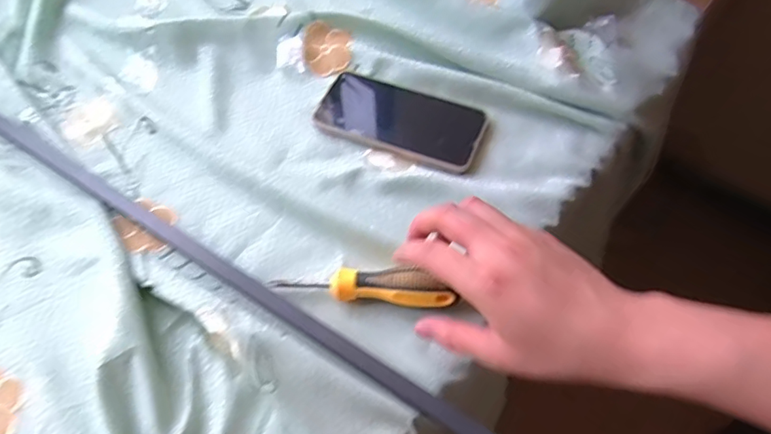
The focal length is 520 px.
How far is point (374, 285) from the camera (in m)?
0.404
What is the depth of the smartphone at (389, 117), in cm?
50.8
